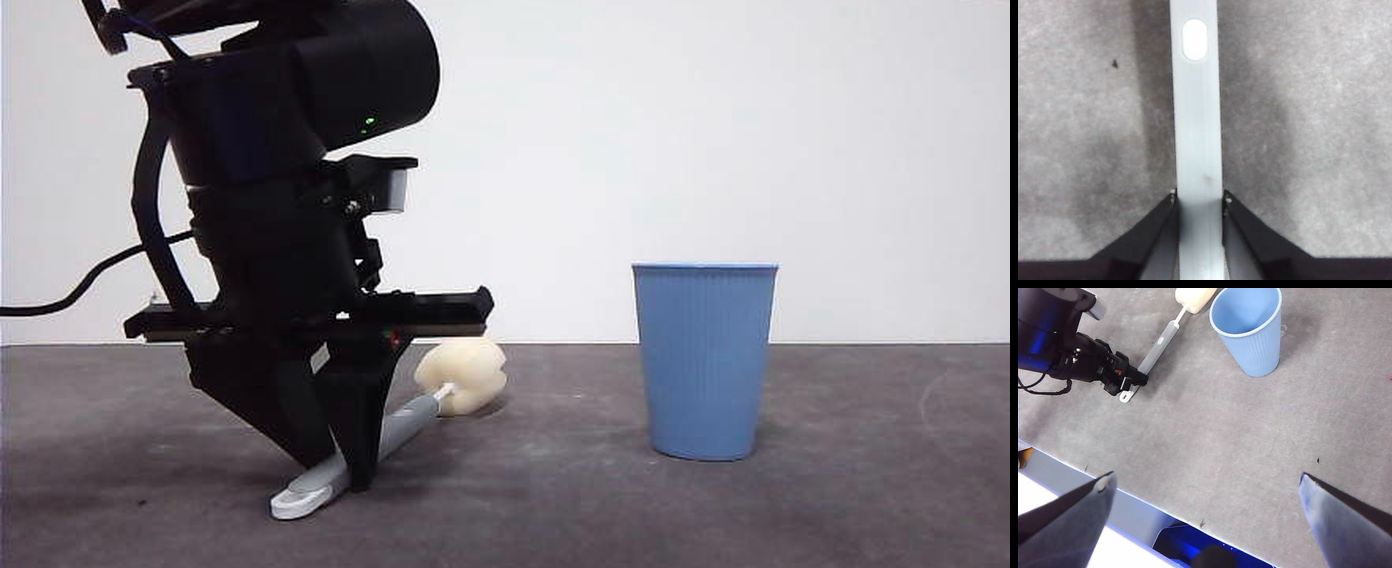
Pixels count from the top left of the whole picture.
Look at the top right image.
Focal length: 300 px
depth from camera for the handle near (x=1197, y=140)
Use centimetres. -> Close to 11.5 centimetres.
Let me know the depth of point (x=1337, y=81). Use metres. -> About 0.143 metres.
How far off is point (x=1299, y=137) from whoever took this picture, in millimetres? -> Point (x=1299, y=137) sits about 141 millimetres away.
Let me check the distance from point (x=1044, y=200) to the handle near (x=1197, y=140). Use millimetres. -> Roughly 74 millimetres.
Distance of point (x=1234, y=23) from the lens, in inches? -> 5.6 inches, roughly.
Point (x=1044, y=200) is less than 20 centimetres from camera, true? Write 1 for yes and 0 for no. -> 1
